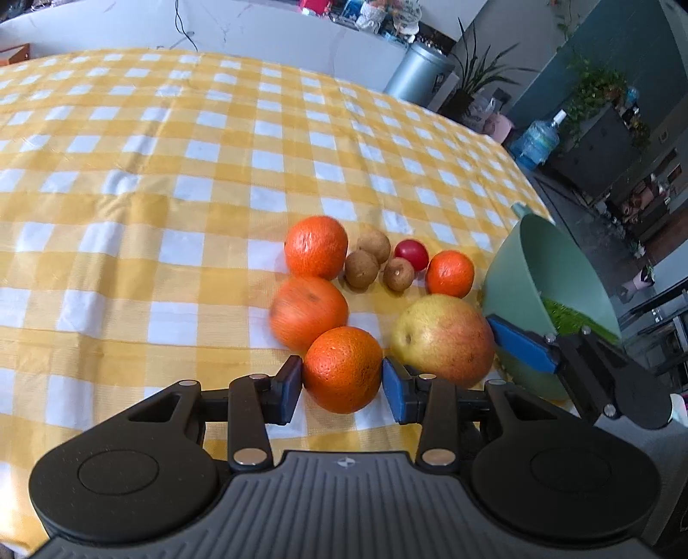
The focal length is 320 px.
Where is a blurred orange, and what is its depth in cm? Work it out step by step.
Position in the image: (308, 312)
Opposite edges: (272, 333), (336, 288)
Apparent size = √((336 - 272)² + (333 - 288)²) = 78 px
True size ≈ 4.5 cm
Distance from the camera = focal length · true size / apparent size = 320 · 4.5 / 78 = 18.5 cm
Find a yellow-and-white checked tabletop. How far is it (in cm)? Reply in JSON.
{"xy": [172, 181], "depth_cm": 21.8}
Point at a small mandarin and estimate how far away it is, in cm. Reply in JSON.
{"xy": [449, 274], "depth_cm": 24.7}
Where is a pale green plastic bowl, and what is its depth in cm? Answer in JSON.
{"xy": [555, 275], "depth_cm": 32.9}
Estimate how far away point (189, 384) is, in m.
0.091
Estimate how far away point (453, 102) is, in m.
1.734
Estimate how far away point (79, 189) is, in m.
0.177
